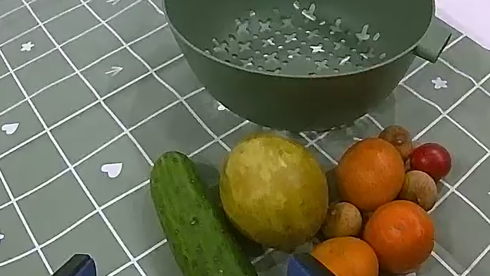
To push the cucumber toward the small red fruit at column 432, row 157, which side of the cucumber does my hand go on, left or right, from the camera's view? Answer in JSON.

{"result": "left"}

If every pixel's x is replaced by the image width minus x, which side of the cucumber does the small red fruit at column 432, row 157 land on, left or right? Answer in JSON.

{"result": "left"}

